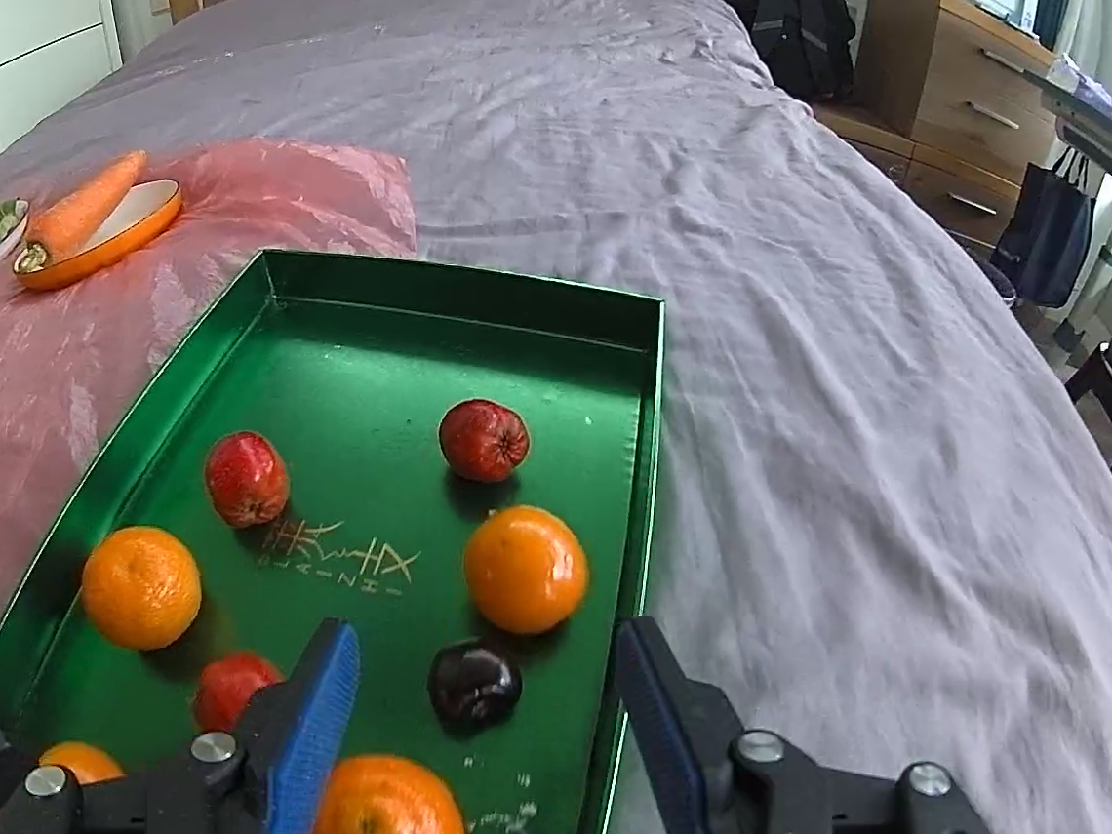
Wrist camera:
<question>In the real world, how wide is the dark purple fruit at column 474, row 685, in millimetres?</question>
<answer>28 millimetres or so.</answer>
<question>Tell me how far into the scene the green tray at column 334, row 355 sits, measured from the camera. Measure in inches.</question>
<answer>Looks like 11.6 inches.</answer>
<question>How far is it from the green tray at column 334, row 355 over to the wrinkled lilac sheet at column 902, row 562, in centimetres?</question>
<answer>~27.9 centimetres</answer>
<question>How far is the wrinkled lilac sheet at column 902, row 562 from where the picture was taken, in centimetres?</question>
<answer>Roughly 19.7 centimetres from the viewpoint.</answer>
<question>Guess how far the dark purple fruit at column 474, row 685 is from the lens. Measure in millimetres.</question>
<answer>Its depth is about 171 millimetres.</answer>
